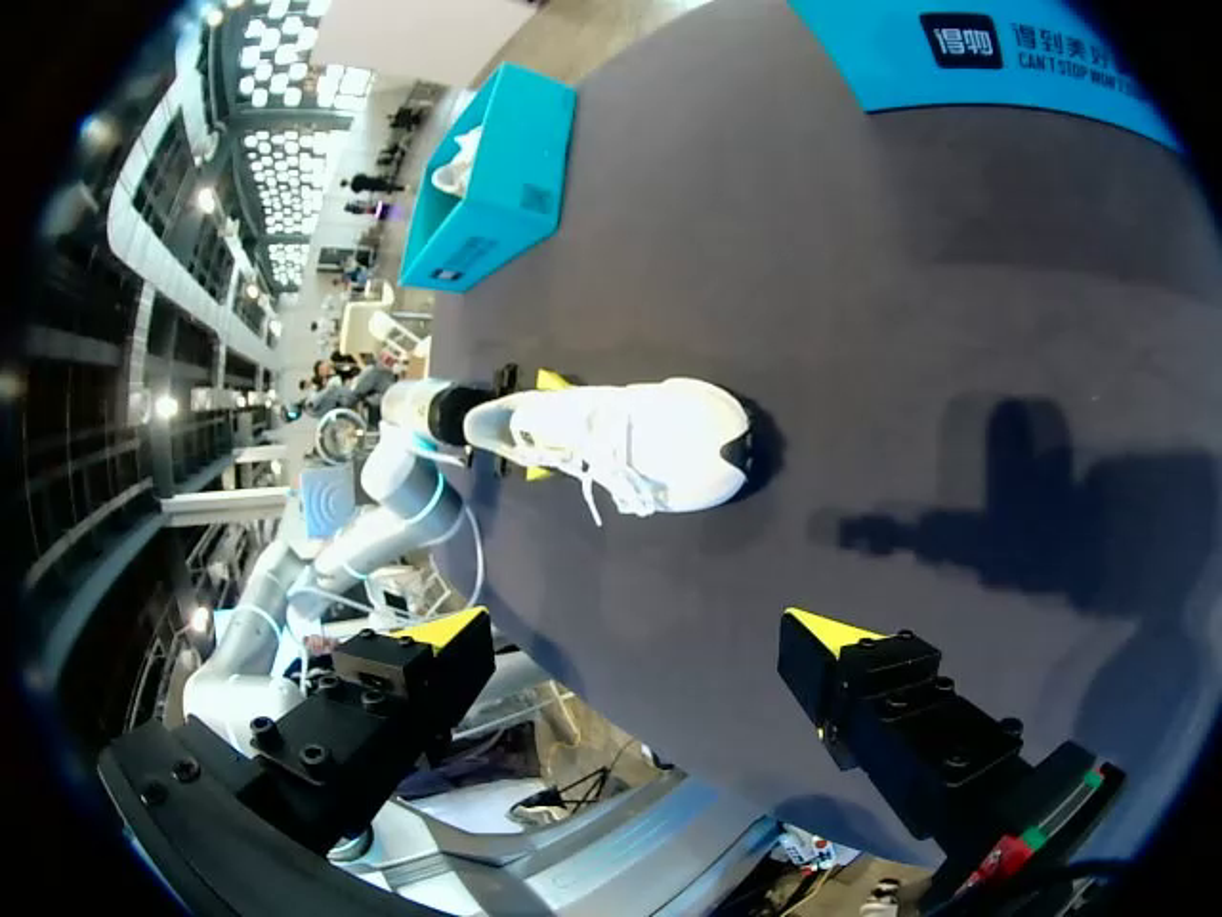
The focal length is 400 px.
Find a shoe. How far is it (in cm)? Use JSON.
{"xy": [663, 447], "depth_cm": 27.2}
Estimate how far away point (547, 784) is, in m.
2.33
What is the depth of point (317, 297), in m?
5.42
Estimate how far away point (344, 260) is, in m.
5.45
